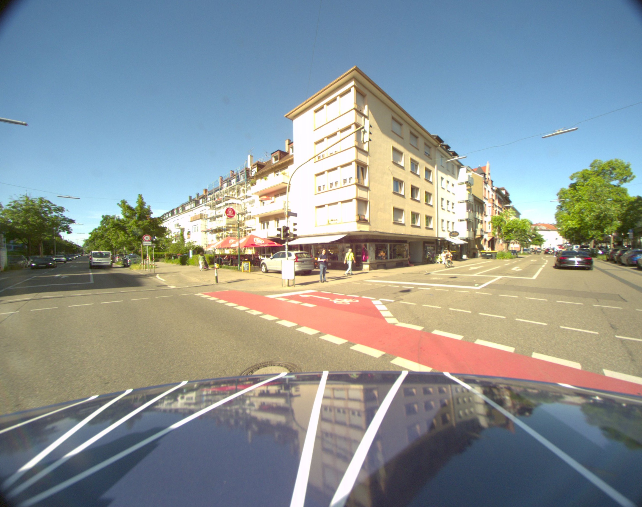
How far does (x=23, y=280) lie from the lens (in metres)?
16.2

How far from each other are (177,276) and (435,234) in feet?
88.8

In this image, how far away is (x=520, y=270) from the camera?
1668cm

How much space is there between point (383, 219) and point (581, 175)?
53.3 metres

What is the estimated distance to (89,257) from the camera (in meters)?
28.5

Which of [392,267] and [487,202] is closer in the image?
[392,267]

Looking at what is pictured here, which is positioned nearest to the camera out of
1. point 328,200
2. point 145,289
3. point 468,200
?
point 145,289

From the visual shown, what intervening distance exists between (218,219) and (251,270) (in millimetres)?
20913

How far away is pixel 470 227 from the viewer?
120 ft

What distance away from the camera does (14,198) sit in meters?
36.5

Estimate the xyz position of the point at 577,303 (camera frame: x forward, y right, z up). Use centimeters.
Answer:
(711, 801, -154)

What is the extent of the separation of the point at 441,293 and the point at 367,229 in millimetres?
9912

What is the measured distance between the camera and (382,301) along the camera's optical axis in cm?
793

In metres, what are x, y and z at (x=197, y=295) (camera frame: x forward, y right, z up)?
(9.72, -5.04, -1.72)

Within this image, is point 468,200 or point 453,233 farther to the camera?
point 468,200

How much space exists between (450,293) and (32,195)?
2304 inches

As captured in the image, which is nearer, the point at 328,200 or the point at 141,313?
the point at 141,313

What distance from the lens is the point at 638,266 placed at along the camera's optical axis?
651 inches

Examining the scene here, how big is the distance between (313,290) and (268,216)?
19855mm

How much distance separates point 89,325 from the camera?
5604 mm

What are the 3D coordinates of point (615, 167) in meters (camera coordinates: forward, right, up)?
(42.93, 55.53, 16.10)

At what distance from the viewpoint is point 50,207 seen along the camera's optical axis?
129ft

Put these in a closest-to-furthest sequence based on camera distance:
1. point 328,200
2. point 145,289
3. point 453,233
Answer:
point 145,289 → point 328,200 → point 453,233
